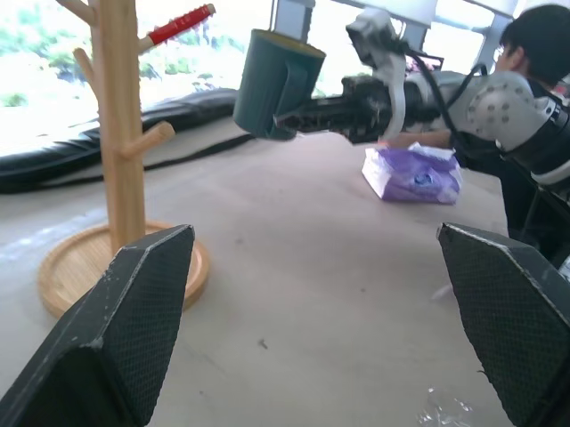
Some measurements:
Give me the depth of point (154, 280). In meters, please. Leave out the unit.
0.074
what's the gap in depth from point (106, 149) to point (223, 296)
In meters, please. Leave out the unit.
0.051
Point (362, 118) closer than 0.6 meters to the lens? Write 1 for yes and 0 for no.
1
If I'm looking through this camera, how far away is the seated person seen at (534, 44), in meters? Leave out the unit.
0.841
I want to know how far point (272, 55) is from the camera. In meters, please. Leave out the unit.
0.319
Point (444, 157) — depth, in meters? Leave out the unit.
0.493
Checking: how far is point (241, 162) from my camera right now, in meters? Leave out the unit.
0.539
